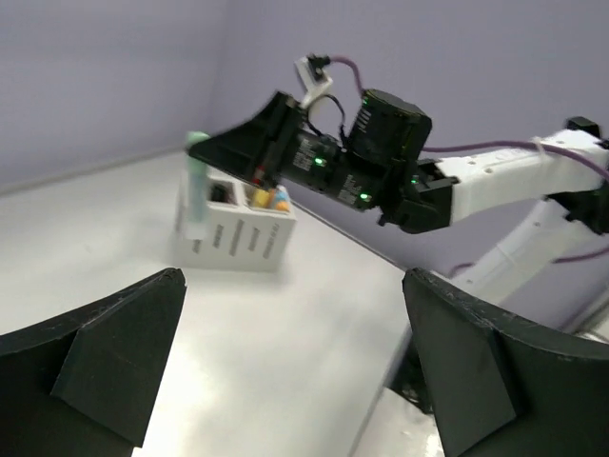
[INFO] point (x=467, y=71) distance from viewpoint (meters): 0.712
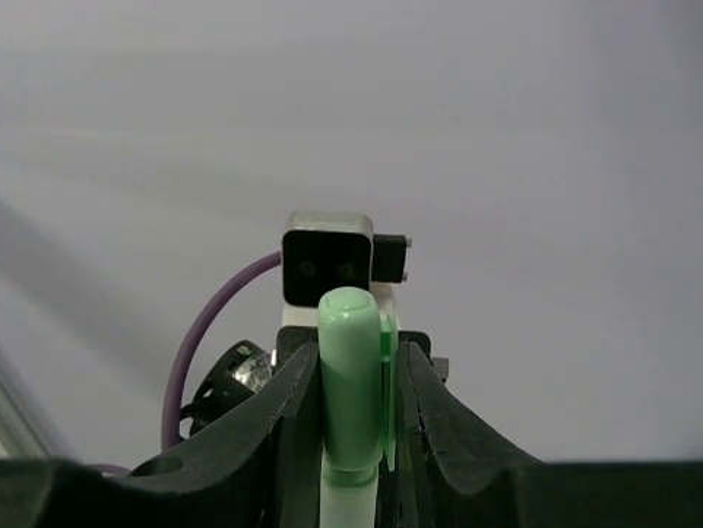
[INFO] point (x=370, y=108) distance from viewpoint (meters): 0.641
